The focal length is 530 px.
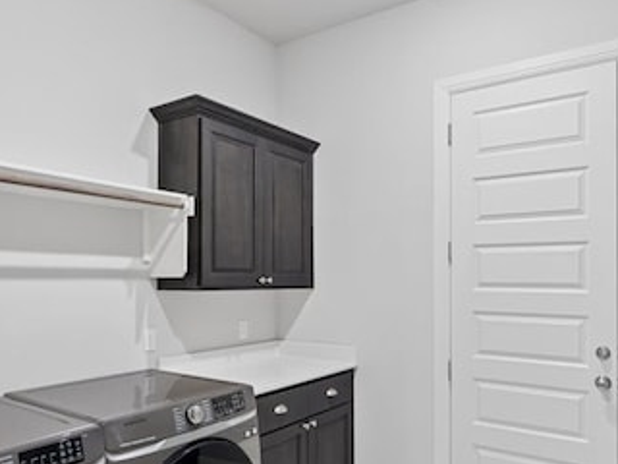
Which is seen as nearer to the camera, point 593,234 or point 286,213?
point 593,234

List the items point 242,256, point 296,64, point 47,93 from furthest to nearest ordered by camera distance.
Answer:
point 296,64, point 242,256, point 47,93

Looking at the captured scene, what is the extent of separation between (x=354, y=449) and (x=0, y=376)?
192 centimetres

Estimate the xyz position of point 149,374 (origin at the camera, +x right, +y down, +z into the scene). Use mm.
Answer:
(-736, 665, 2381)

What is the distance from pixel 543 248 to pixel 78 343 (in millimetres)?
2167

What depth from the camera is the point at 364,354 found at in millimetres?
3022

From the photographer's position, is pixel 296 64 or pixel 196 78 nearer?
pixel 196 78

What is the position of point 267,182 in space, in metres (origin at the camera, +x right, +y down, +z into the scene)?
(-0.22, -0.25, 2.92)

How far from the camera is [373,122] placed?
3.13m

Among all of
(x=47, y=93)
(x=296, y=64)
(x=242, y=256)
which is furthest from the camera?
(x=296, y=64)

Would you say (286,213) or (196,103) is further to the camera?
(286,213)

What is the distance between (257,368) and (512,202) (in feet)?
5.31

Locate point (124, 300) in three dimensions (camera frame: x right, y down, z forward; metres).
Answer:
(-0.86, 0.33, 2.45)

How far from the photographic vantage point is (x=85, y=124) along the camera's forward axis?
2412 mm

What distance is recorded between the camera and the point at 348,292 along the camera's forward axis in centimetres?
312

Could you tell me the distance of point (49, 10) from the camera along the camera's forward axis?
2.33m

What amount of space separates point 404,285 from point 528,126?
3.30 feet

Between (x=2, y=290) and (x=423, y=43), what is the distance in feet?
7.83

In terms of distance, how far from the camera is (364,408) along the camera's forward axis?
9.78 feet

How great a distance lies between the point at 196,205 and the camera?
2.52 metres

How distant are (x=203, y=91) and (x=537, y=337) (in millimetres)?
2174

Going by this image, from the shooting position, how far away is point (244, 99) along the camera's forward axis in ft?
10.9

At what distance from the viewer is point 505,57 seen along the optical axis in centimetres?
271
